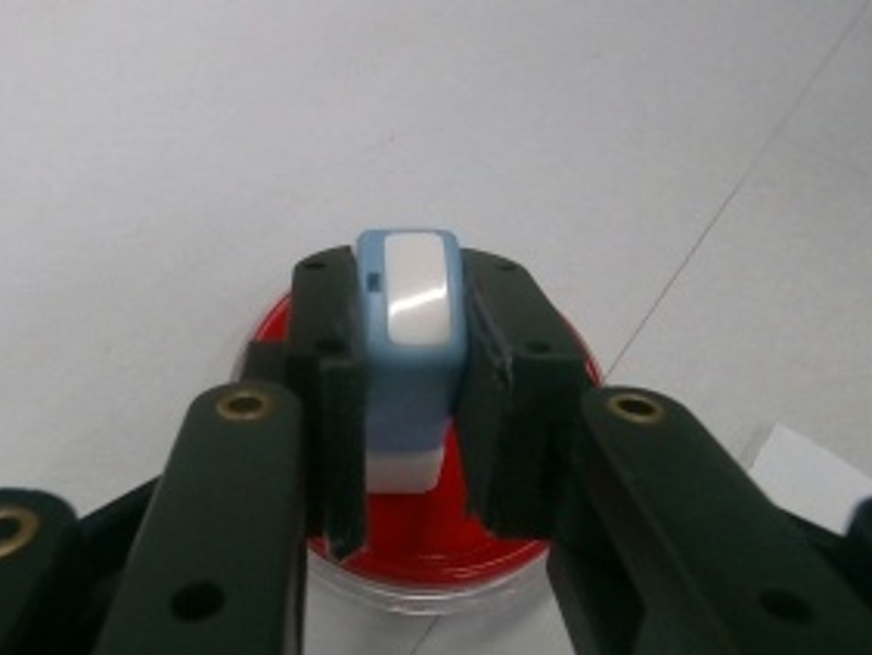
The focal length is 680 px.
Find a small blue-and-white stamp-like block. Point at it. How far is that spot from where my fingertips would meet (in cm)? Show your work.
Where the fingertips would meet: pixel (386, 343), depth ≈ 10.8 cm
Small blue-and-white stamp-like block: pixel (408, 259), depth ≈ 10.5 cm
Forward = object depth - fingertip depth = 10.5 - 10.8 = -0.3 cm
Right of the fingertips ≈ 0.3 cm
Down from the fingertips ≈ -1.3 cm
Total distance = √(forward² + right² + down²) = √((-0.3)² + 0.3² + (-1.3)²) = 1.4 cm
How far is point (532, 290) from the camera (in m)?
0.100
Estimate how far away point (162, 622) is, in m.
0.051
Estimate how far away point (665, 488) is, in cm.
6.5
